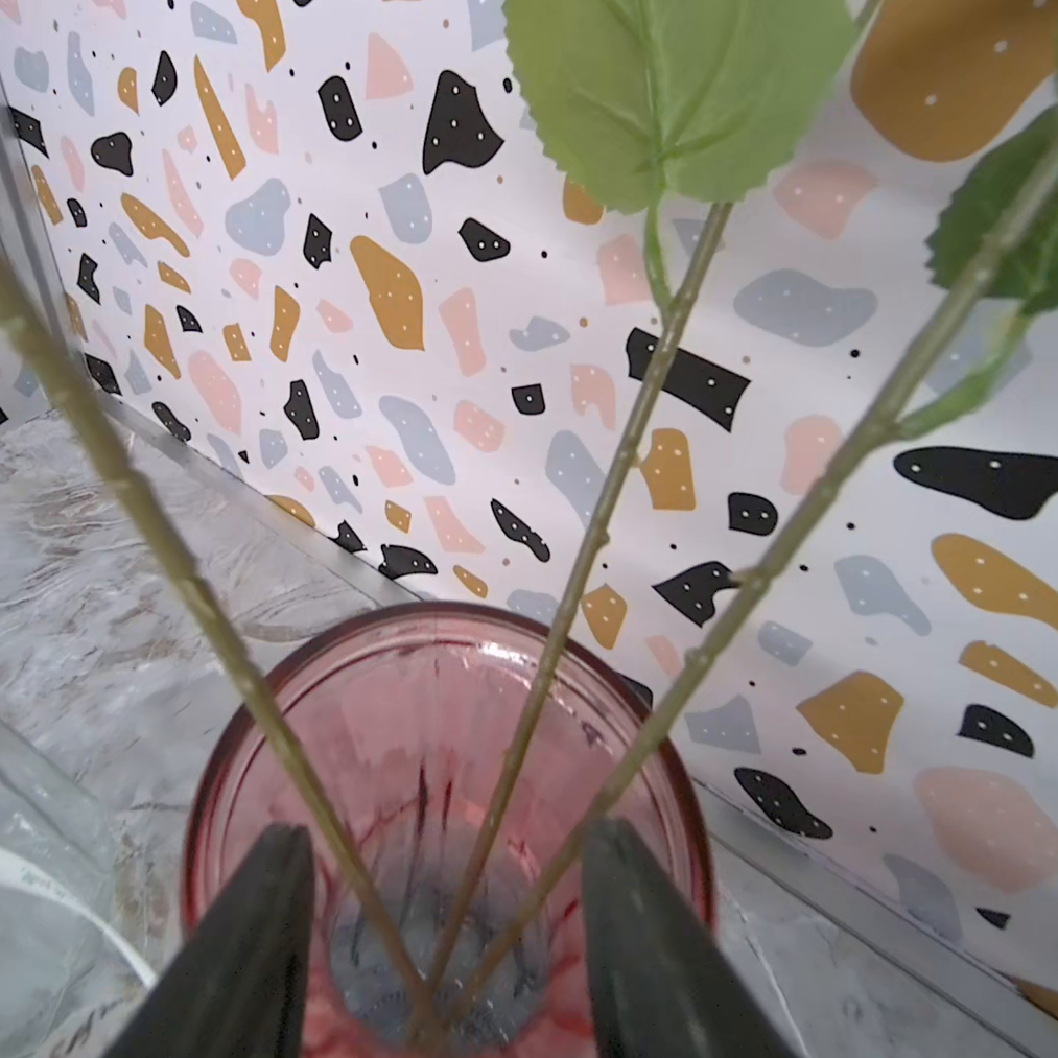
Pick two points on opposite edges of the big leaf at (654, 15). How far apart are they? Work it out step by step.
Actual span ≈ 6.7 cm
Edges: (508, 28), (844, 0)
Span in the image = √((844 − 508)² + (28 − 0)²) = 337 px
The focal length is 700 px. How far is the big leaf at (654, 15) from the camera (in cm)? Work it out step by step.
Depth = focal length × actual span ÷ span in the image = 700 × 6.7 ÷ 337 = 13.9 cm
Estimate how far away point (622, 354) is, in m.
0.312
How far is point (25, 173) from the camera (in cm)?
53.8
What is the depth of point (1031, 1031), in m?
0.308
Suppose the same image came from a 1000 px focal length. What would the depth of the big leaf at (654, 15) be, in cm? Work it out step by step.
Depth = focal length × actual span ÷ span in the image = 1000 × 6.7 ÷ 337 = 19.9 cm
